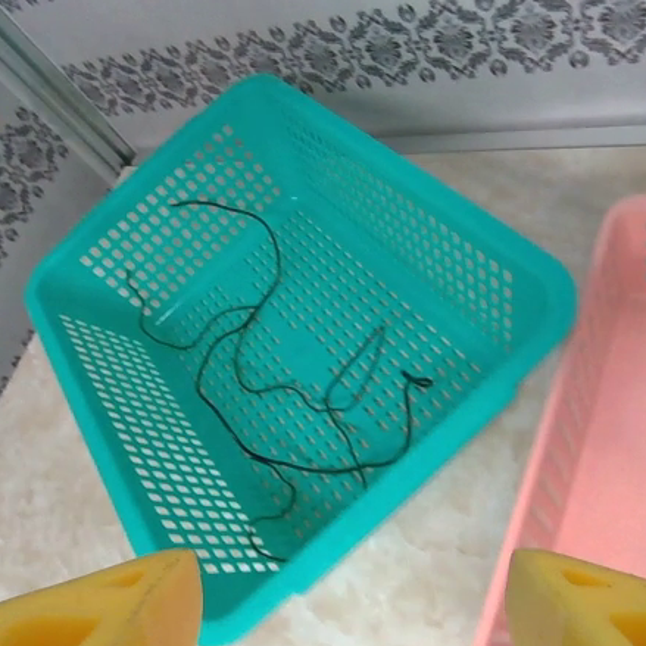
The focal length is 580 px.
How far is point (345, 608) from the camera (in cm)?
35.7
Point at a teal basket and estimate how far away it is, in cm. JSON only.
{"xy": [390, 253], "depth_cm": 44.3}
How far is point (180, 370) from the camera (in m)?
0.49
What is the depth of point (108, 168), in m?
0.71
